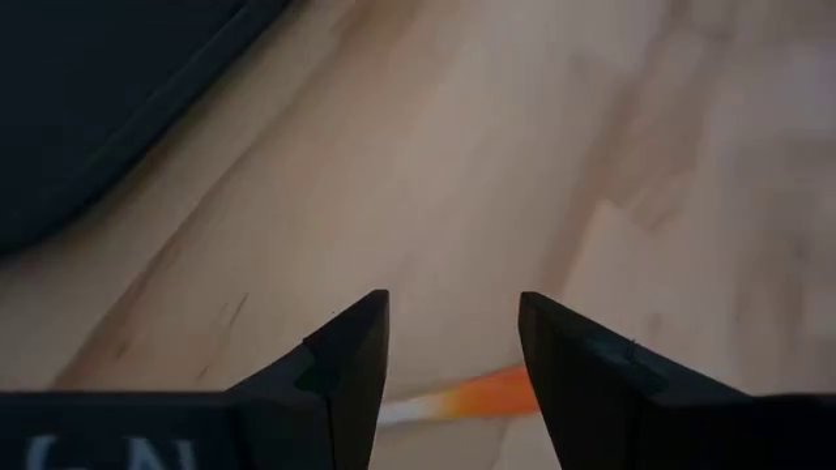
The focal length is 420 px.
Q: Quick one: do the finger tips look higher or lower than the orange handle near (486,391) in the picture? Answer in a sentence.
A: The finger tips are higher in the picture.
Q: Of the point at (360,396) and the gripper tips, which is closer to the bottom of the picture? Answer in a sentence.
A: The point at (360,396) is nearer the bottom of the picture than the gripper tips.
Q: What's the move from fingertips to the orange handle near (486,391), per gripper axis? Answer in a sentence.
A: Along the gripper's own axes, the orange handle near (486,391) is offset from the fingertips by 15 mm right, 55 mm down and 37 mm forward.
